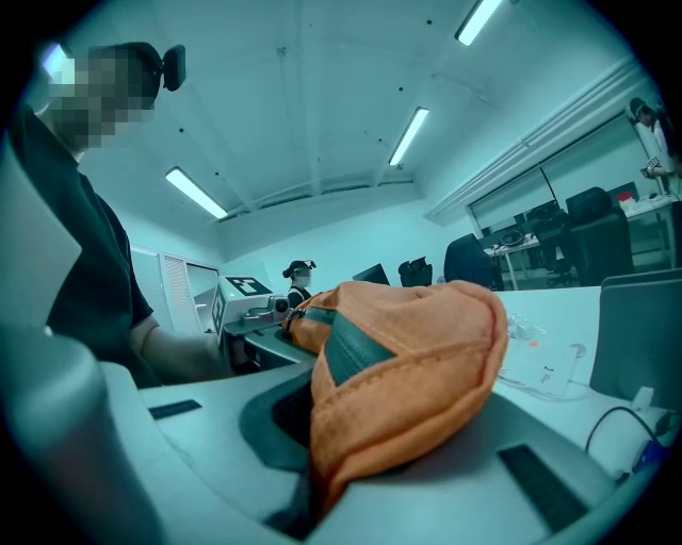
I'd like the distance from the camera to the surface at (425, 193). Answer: 335.1 centimetres
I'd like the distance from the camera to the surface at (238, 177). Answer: 214.5 centimetres
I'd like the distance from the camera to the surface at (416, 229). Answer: 326.5 centimetres
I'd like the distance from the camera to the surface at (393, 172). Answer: 328.6 centimetres
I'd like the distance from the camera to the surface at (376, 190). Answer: 338.5 centimetres
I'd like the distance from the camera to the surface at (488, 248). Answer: 222.4 centimetres
